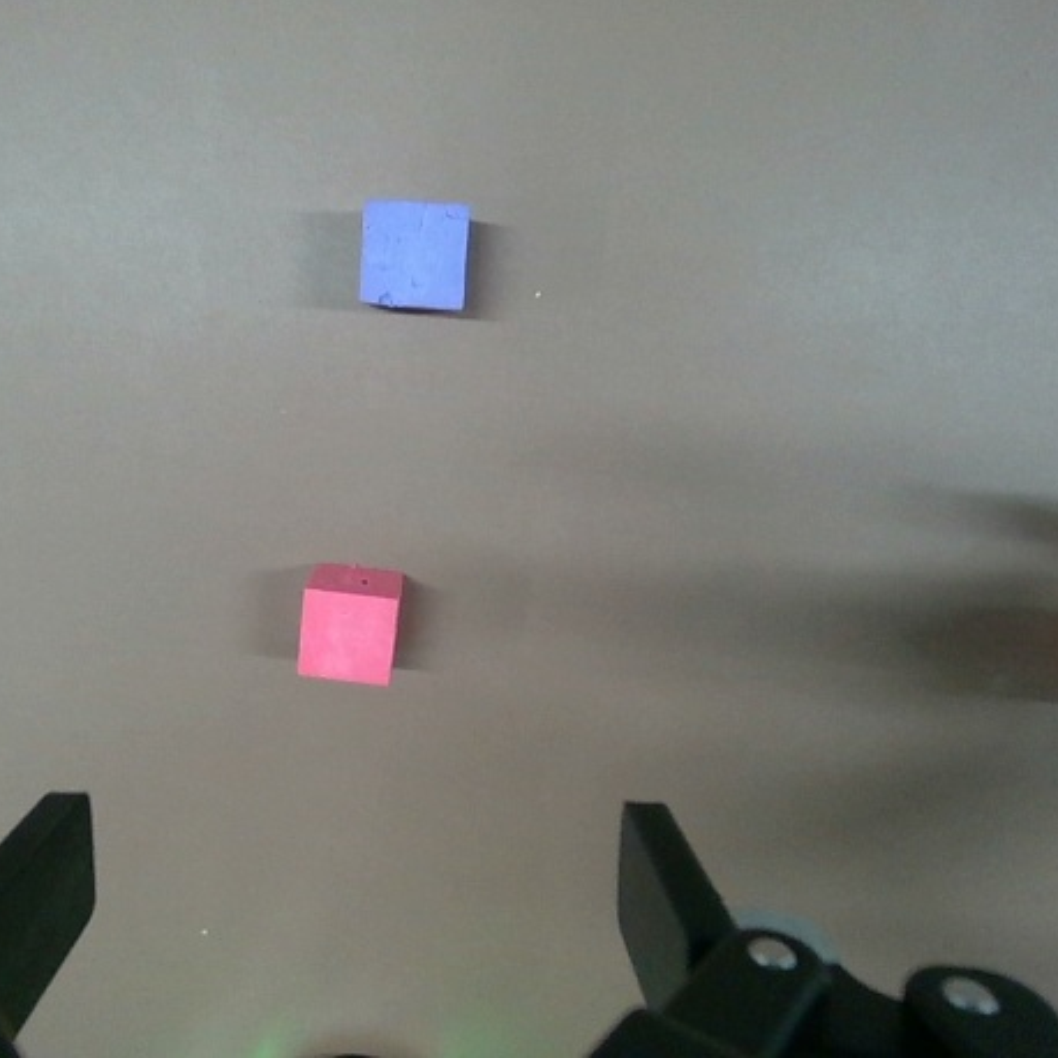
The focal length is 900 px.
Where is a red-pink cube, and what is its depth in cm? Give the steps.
Location: (352, 624)
Edge pixels: (342, 682), (356, 567)
Apparent size = √((356 - 342)² + (682 - 567)²) = 116 px
Real size ≈ 7.7 cm
Distance from the camera = focal length × real size / apparent size = 900 × 7.7 / 116 = 59.7 cm
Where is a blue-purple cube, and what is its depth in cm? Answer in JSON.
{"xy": [416, 255], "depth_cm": 51.9}
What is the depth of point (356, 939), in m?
0.68
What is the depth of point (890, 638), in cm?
62.0
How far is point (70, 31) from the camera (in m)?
0.55
